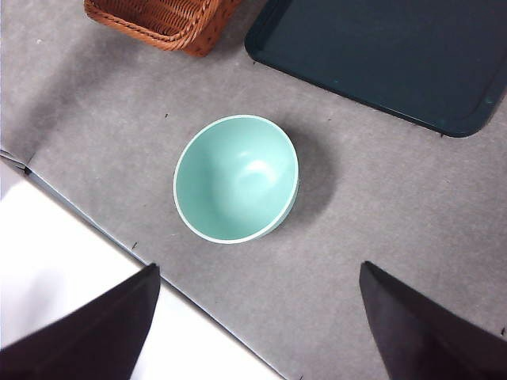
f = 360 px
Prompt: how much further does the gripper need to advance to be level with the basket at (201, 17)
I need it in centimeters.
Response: 30.8 cm

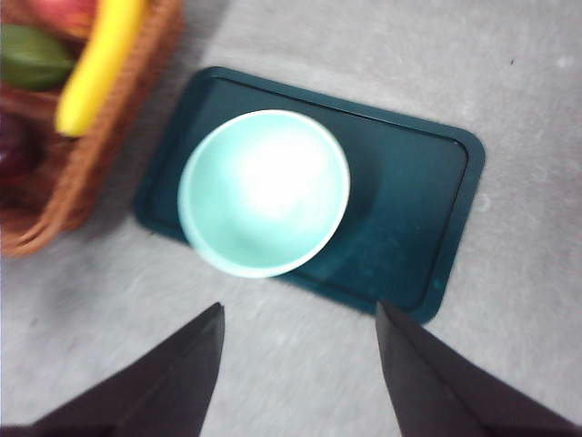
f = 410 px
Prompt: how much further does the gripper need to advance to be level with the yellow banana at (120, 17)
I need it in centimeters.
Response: 28.0 cm

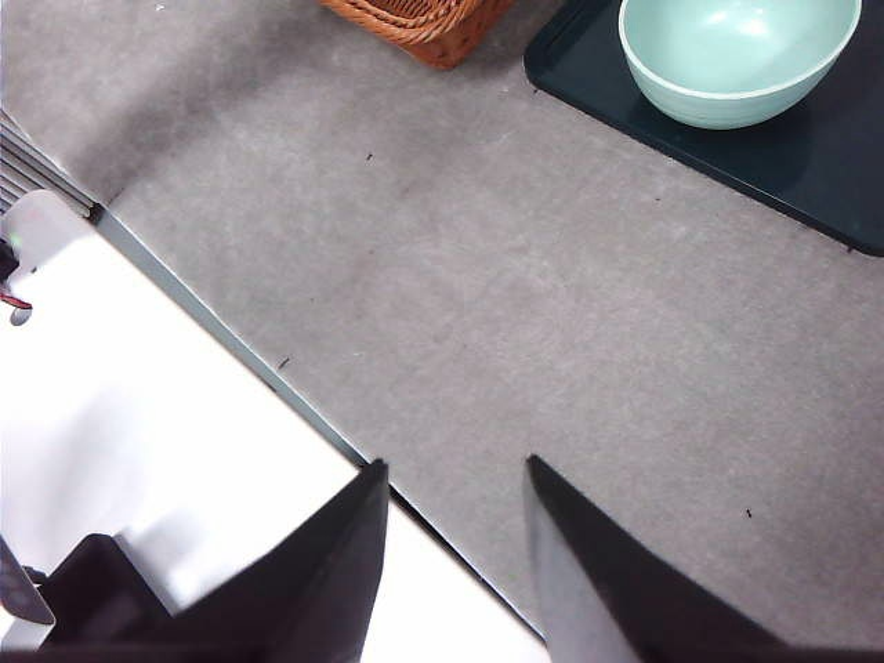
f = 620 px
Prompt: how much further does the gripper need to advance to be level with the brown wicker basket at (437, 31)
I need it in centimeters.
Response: 31.9 cm

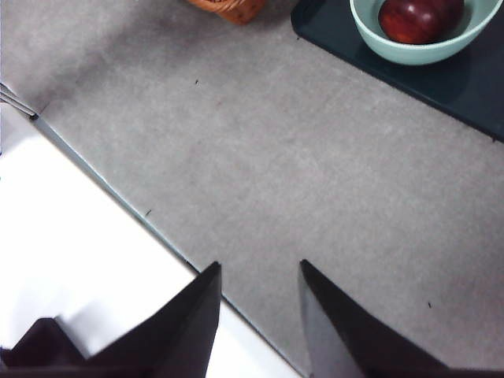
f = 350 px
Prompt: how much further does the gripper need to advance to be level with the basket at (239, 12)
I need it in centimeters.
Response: 31.8 cm

